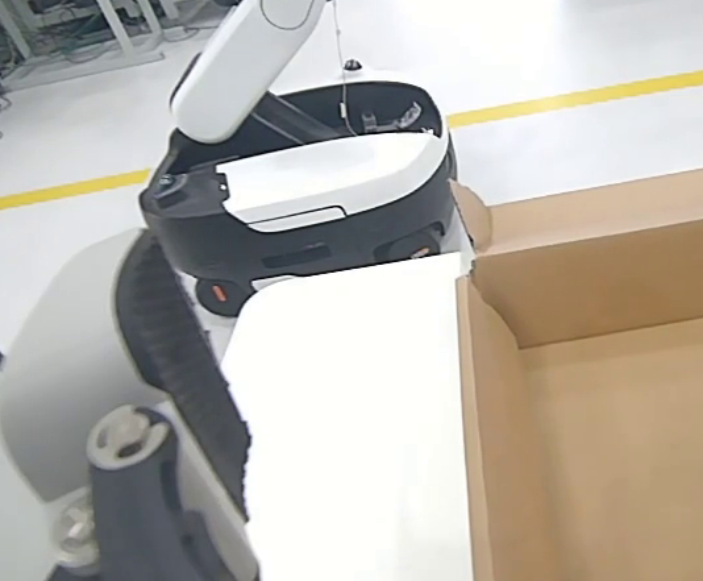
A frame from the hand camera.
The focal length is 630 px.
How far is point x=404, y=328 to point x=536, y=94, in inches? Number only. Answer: 73.5
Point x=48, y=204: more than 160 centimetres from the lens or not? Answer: Yes.
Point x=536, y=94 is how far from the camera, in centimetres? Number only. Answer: 206.9
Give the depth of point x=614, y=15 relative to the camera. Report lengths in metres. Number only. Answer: 2.350
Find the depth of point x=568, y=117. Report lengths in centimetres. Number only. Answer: 189.7
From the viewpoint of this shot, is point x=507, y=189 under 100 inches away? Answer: Yes.
